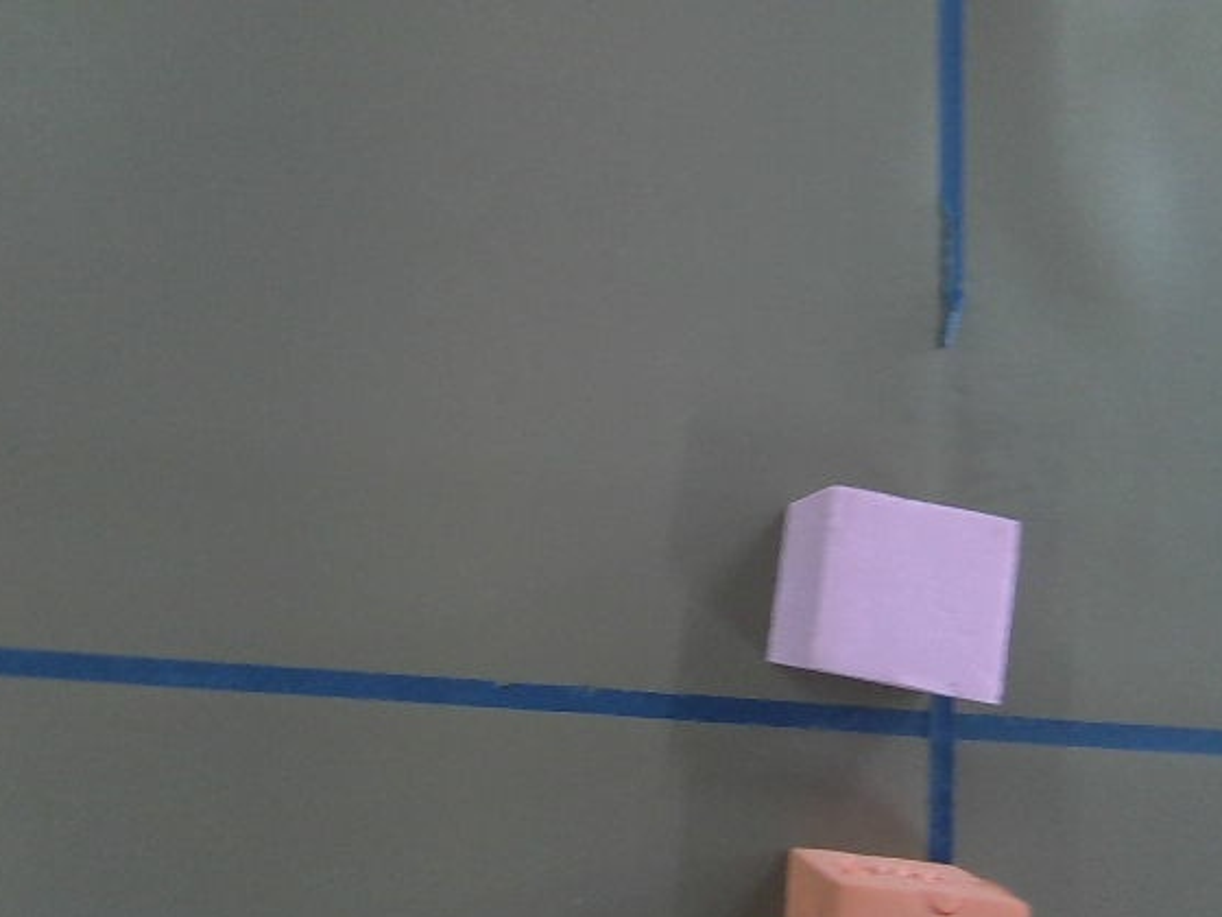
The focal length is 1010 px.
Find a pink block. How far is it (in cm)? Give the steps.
Pixel: (897, 588)
Opposite edges: (779, 572), (1011, 610)
Span in the image = sqrt((1011 - 779)^2 + (610 - 572)^2) = 235 px
Actual span ≈ 7.9 cm
Distance = focal length * actual span / span in the image = 1010 * 7.9 / 235 = 34.0 cm
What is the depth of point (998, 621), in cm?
32.4
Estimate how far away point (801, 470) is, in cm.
38.4
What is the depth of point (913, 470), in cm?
38.7
